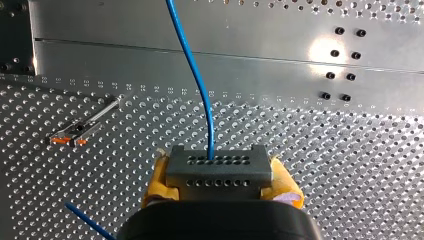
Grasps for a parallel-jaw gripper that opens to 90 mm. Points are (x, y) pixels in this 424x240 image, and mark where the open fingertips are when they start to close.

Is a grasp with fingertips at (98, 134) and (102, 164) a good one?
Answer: No

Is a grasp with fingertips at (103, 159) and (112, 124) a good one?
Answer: No

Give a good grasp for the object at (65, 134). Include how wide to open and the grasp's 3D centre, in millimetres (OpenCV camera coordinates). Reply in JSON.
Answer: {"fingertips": [[42, 135], [112, 130]], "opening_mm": 74, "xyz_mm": [-142, 5, 316]}

